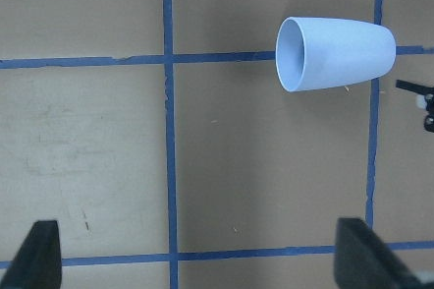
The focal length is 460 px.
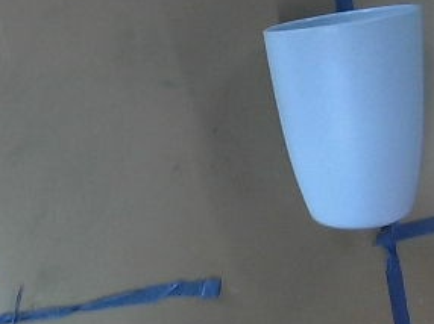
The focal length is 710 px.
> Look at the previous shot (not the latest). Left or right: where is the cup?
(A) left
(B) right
(B) right
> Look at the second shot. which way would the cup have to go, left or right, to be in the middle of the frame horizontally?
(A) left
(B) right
(A) left
